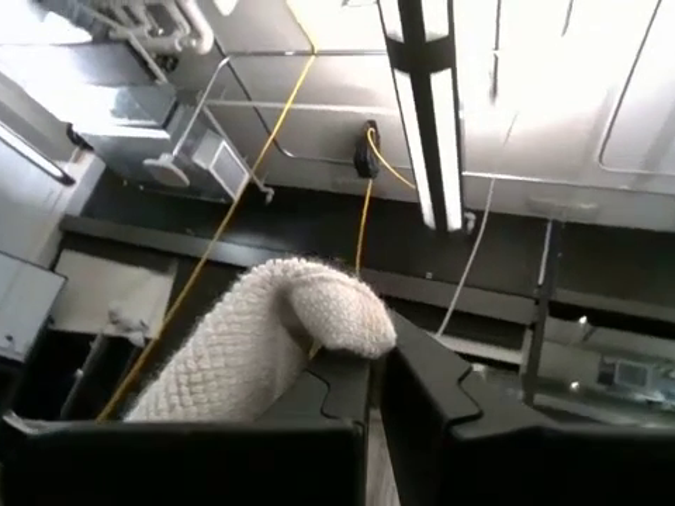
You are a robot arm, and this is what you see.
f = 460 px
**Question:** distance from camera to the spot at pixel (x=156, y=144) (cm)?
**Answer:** Looks like 325.4 centimeters.

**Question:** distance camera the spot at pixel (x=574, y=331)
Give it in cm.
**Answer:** Depth: 324.9 centimeters.

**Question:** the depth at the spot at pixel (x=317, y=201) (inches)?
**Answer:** Close to 153.2 inches.

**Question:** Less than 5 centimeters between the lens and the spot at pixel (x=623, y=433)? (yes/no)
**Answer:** yes

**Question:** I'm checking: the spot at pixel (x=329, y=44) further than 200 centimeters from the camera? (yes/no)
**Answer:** yes

